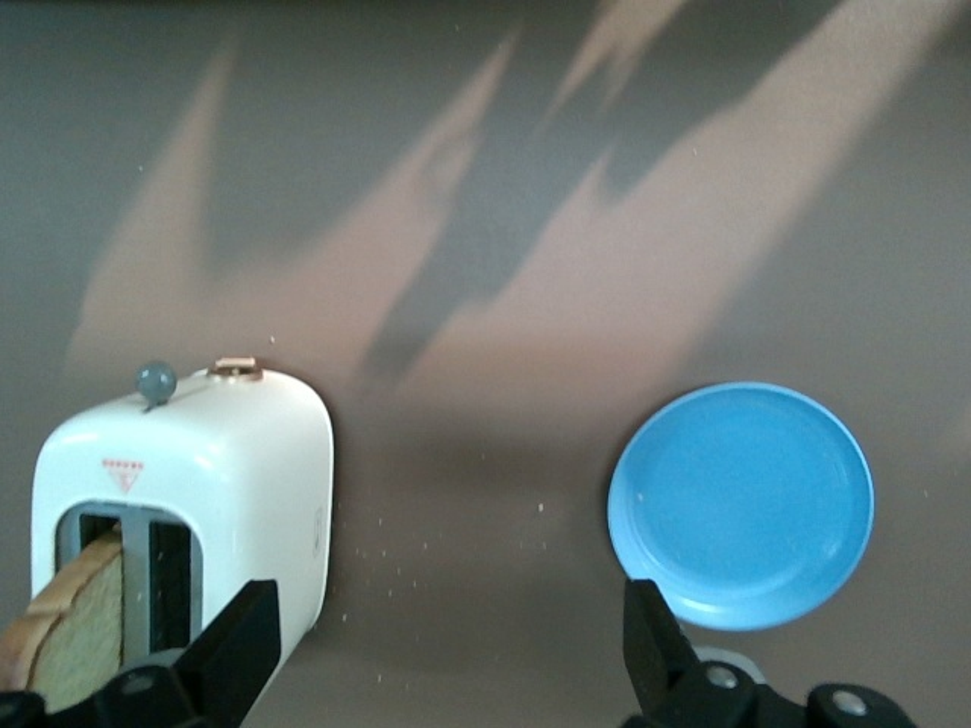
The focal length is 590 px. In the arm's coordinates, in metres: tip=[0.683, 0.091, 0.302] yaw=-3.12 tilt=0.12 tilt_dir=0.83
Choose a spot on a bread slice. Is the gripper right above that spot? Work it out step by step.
Bread slice: pixel (62, 648)
Going straight down, the gripper lands at: (508, 380)
Error right in the picture ≈ -0.217 m
Error up in the picture ≈ -0.095 m
Picture right, in the arm's axes = (cos(yaw), sin(yaw)) = (cos(-3.12), sin(-3.12)) = (-1.000, -0.022)
Picture up, in the arm's axes = (-sin(yaw), cos(yaw)) = (0.022, -1.000)
Move = error right * picture right + error up * picture up = -0.217 * (-1.000, -0.022) + (-0.095) * (0.022, -1.000) = (0.215, 0.100) m
Target = tip + move = (0.683, 0.091) + (0.215, 0.100) = (0.898, 0.191) m
Length of the move = sqrt(0.215^2 + 0.100^2) = 0.237 m
Lined up (within 0.02 m)? 0.237 >= 0.02, so no
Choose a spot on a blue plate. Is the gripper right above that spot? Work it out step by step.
Blue plate: pixel (739, 504)
Going straight down, the gripper lands at: (508, 380)
Error right in the picture ≈ 0.184 m
Error up in the picture ≈ -0.101 m
Picture right, in the arm's axes = (cos(yaw), sin(yaw)) = (cos(-3.12), sin(-3.12)) = (-1.000, -0.022)
Picture up, in the arm's axes = (-sin(yaw), cos(yaw)) = (0.022, -1.000)
Move = error right * picture right + error up * picture up = 0.184 * (-1.000, -0.022) + (-0.101) * (0.022, -1.000) = (-0.186, 0.097) m
Target = tip + move = (0.683, 0.091) + (-0.186, 0.097) = (0.497, 0.188) m
Length of the move = sqrt((-0.186)^2 + 0.097^2) = 0.210 m
Lined up (within 0.02 m)? 0.210 >= 0.02, so no
